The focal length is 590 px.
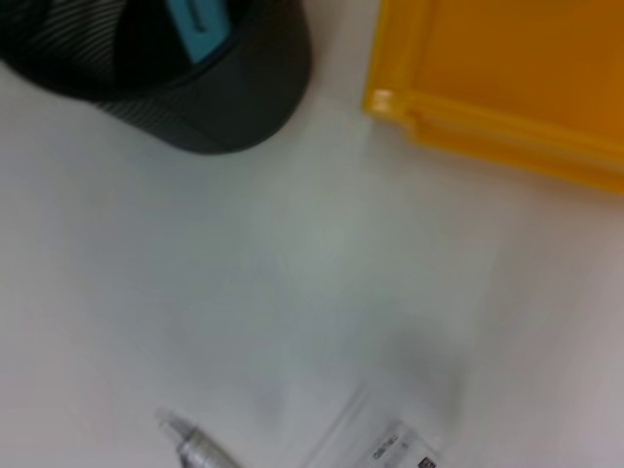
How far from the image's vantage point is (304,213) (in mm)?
239

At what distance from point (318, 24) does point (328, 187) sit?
0.07 metres

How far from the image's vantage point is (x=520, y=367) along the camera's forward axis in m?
0.23

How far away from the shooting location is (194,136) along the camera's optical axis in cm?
20.0

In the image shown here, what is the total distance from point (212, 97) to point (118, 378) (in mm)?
137

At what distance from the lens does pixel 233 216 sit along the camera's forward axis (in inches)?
9.49

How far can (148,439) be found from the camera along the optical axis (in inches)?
9.53

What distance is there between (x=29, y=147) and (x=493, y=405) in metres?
0.21

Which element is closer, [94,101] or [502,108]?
[94,101]

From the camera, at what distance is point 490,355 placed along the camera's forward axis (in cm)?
23.3

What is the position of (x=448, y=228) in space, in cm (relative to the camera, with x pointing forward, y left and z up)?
(23.5, -5.2, 0.3)

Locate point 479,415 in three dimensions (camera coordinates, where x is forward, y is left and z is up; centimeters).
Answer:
(23.3, -6.3, -7.1)

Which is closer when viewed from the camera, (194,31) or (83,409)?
(194,31)

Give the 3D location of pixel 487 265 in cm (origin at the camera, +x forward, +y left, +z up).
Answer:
(23.4, -6.6, -1.2)

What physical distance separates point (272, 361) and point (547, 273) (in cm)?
11.4

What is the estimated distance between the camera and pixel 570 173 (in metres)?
0.21

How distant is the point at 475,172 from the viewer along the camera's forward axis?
0.23 meters

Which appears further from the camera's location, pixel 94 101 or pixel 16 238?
pixel 16 238

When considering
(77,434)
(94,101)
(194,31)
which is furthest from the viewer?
(77,434)

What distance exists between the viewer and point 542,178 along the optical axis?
0.23 meters

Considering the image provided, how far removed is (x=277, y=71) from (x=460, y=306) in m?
0.12

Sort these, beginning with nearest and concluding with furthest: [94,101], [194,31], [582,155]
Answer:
[94,101] < [582,155] < [194,31]

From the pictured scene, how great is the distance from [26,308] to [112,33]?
0.383 feet
